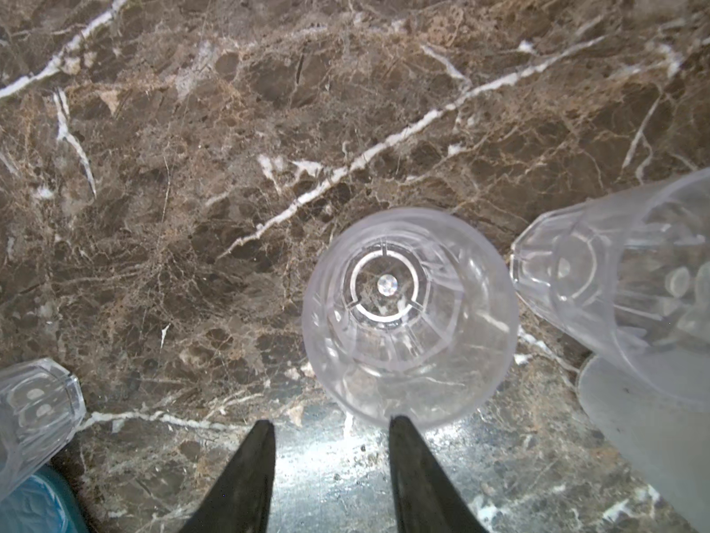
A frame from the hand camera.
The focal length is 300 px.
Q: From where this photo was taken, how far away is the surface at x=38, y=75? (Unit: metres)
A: It's roughly 0.190 metres from the lens.
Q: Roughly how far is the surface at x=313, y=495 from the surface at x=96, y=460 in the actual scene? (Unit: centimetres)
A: The distance is about 16.9 centimetres.
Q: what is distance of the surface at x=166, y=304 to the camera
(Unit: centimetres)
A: The depth is 20.6 centimetres.
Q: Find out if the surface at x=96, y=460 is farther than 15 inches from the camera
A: no
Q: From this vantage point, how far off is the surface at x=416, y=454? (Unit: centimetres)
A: 7.7 centimetres, roughly.
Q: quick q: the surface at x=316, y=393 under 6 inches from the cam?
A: no
